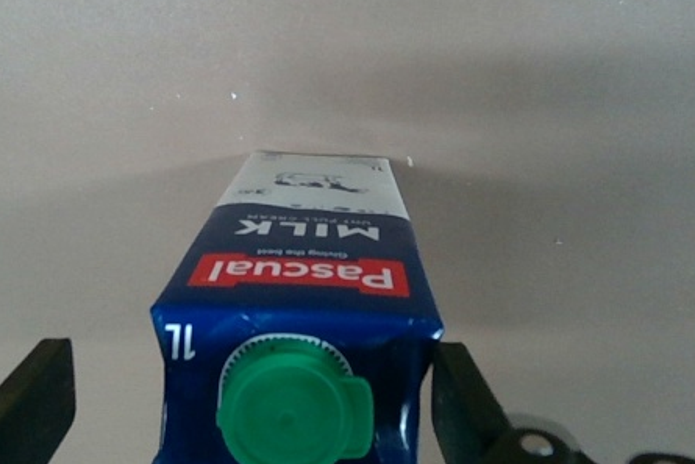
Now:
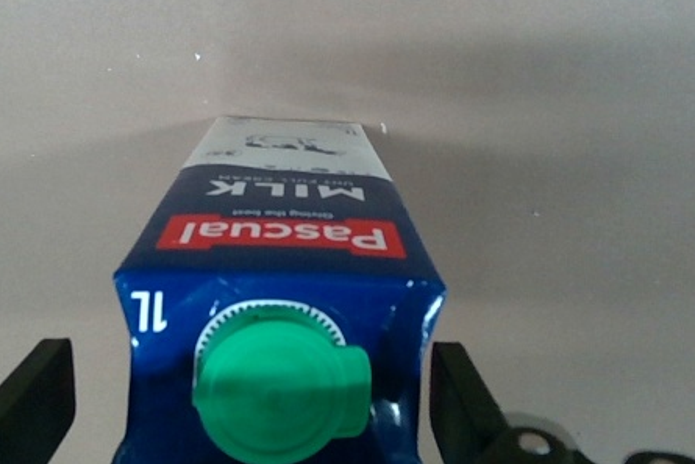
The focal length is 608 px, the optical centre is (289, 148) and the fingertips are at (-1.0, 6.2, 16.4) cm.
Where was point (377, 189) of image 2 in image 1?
[392, 228]
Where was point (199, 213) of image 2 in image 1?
[227, 252]
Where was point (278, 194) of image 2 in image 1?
[300, 233]
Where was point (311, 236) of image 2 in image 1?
[325, 275]
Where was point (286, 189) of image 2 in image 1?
[308, 229]
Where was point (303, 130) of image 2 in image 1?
[331, 167]
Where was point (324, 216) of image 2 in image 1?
[339, 255]
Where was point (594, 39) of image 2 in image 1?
[610, 75]
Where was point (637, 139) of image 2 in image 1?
[654, 170]
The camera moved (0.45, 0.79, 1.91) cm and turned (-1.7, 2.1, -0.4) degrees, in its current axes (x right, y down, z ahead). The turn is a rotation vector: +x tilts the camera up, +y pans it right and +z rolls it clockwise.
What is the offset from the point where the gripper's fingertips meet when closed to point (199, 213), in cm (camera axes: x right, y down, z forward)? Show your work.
Same point in image 1: (227, 252)
Lens distortion: small
Without the rotation = (227, 252) rotated by (1.7, -2.1, 0.4) degrees = (204, 233)
Disparity in y = 233 - 213 = 20 px
Pixels from centre = 233 - 148 = 85 px
Depth = (focal length · move down - pixels from centre · move ahead) / disparity = (608 · 0.79 - 85 · 1.91) / 20 = (480.32 - 162.35) / 20 = 317.97 / 20 = 15.9 cm
Right of the camera = (x - centre x) · depth / focal length = (199 - 289) · 15.9 / 608 = -2.4 cm
Down from the camera = (y - centre y) · depth / focal length = (213 - 148) · 15.9 / 608 = 1.7 cm
From the fingertips = (right, down, depth) - fingertips = (-2.4, 1.7, 15.9) - (-1.0, 6.2, 16.4) = (-1.4, -4.5, -0.5) cm
Between the fingers? no
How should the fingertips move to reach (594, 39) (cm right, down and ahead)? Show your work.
Same point in image 1: (610, 75)
Lens distortion: small
Without the rotation = (610, 75) rotated by (1.7, -2.1, 0.4) degrees = (584, 60)
Disparity in y = 60 - 39 = 21 px
Pixels from centre = 60 - 148 = -88 px
Depth = (focal length · move down - pixels from centre · move ahead) / disparity = (608 · 0.79 - (-88) · 1.91) / 21 = (480.32 - (-168.08)) / 21 = 648.4 / 21 = 30.9 cm
Right of the camera ≈ 15.7 cm
Down from the camera ≈ -5.6 cm
From the fingertips = (right, down, depth) - fingertips = (15.7, -5.6, 30.9) - (-1.0, 6.2, 16.4) = (16.7, -11.8, 14.5) cm
Between the fingers? no
